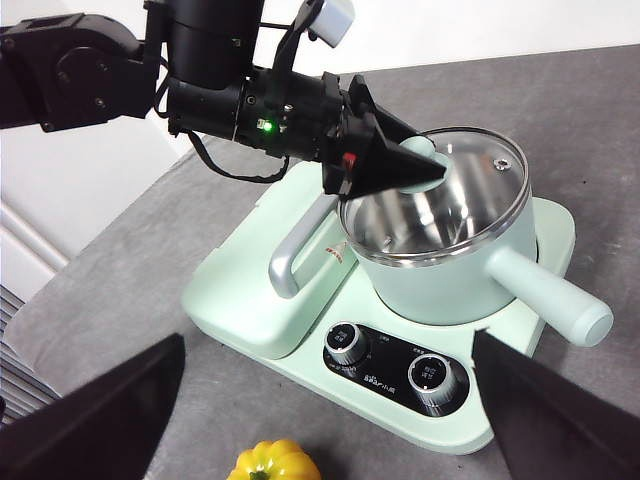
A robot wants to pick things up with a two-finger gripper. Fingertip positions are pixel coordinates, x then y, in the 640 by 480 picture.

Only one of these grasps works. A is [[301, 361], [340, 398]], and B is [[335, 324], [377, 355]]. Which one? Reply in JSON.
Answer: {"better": "B", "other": "misses"}

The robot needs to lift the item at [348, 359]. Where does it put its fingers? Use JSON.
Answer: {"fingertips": [[318, 337], [384, 355]]}

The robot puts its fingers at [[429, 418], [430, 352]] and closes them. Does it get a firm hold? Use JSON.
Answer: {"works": true}

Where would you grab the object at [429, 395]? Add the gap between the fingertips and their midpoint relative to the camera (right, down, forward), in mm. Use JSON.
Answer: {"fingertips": [[387, 384], [486, 378]], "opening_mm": 76, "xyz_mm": [82, 110, 349]}

